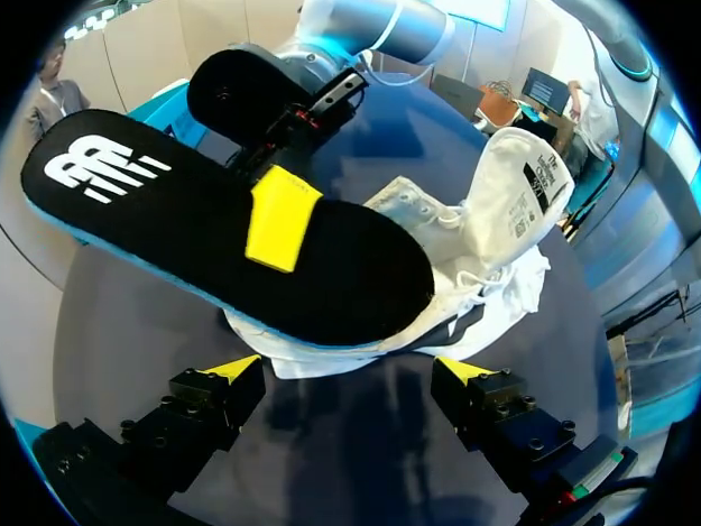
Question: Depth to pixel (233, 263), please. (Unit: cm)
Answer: 7.9 cm

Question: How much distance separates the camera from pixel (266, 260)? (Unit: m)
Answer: 0.087 m

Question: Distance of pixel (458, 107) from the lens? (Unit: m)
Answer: 1.094 m

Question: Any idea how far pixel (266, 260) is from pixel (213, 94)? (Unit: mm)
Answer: 125 mm

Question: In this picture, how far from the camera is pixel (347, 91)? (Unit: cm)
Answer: 11.2 cm

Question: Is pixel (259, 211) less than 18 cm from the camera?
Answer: Yes

